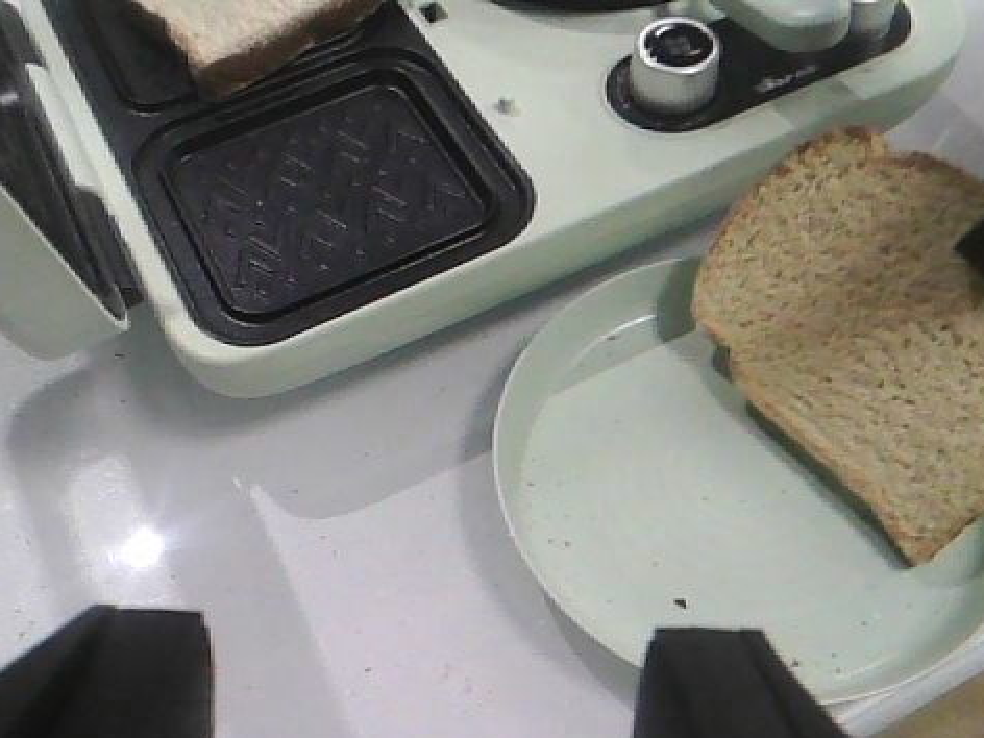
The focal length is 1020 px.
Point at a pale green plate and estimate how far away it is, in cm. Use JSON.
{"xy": [655, 511], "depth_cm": 37.4}
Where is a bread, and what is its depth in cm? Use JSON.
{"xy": [928, 384], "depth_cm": 34.8}
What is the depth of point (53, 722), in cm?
9.1
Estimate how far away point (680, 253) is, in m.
0.436
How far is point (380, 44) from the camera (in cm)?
43.0
